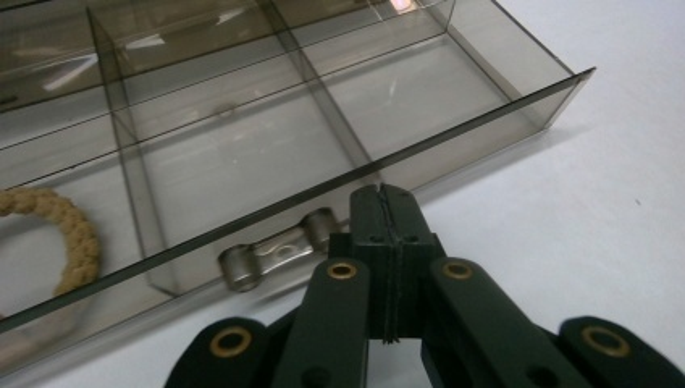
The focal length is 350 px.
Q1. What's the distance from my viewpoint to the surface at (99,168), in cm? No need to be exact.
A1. roughly 13 centimetres

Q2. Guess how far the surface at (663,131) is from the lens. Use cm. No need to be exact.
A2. roughly 14 centimetres

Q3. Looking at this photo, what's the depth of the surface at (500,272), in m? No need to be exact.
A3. roughly 0.11 metres

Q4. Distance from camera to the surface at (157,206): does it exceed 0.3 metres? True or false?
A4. false

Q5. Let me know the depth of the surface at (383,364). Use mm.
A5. roughly 96 millimetres

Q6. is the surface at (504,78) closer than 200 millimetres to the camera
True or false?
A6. true

